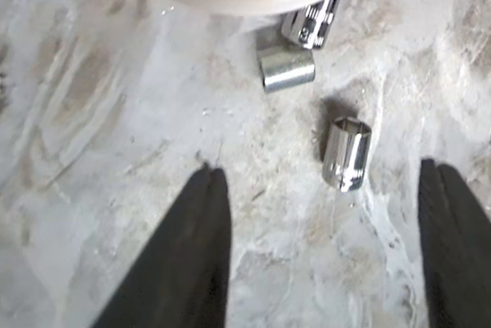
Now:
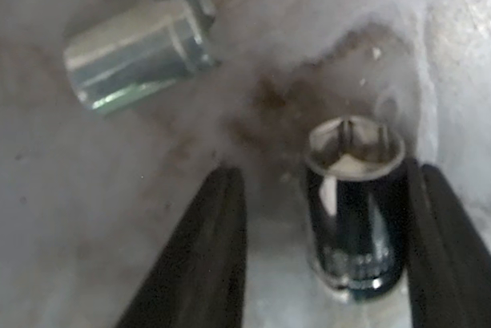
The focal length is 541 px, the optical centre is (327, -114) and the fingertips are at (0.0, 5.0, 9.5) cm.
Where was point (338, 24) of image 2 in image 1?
[351, 74]
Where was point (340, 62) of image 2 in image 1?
[348, 91]
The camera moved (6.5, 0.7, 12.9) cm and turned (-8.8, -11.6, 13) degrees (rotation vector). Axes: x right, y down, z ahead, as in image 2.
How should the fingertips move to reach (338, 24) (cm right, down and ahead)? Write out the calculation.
Match in image 1: (351, 74)
Lens distortion: small
With the camera's turn undone = (351, 74) rotated by (8.8, 11.6, -13) degrees = (492, -32)
Shift in x = 492 - 338 = 154 px
Pixels from centre = 492 - 327 = 165 px
Depth = (focal length * move right - pixels from centre * move ahead) / shift = (541 * 6.5 - 165 * 12.9) / 154 = (3516.5 - 2128.5) / 154 = 1388 / 154 = 9.0 cm
Right of the camera ≈ 0.2 cm
Down from the camera ≈ 2.1 cm
From the fingertips = (right, down, depth) - fingertips = (0.2, 2.1, 9.0) - (0.0, 5.0, 9.5) = (0.2, -2.9, -0.5) cm
Would closing now pinch that exact spot? no
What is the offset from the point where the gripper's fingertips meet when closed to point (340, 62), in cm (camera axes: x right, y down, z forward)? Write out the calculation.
Match in image 1: (348, 91)
Lens distortion: small
With the camera's turn undone = (348, 91) rotated by (8.8, 11.6, -13) degrees = (493, -16)
Shift in x = 493 - 340 = 153 px
Pixels from centre = 493 - 327 = 166 px
Depth = (focal length * move right - pixels from centre * move ahead) / shift = (541 * 6.5 - 166 * 12.9) / 153 = (3516.5 - 2141.4) / 153 = 1375.1 / 153 = 9.0 cm
Right of the camera ≈ 0.2 cm
Down from the camera ≈ 2.7 cm
From the fingertips = (right, down, depth) - fingertips = (0.2, 2.7, 9.0) - (0.0, 5.0, 9.5) = (0.2, -2.3, -0.5) cm
Would closing now pinch that exact spot? no
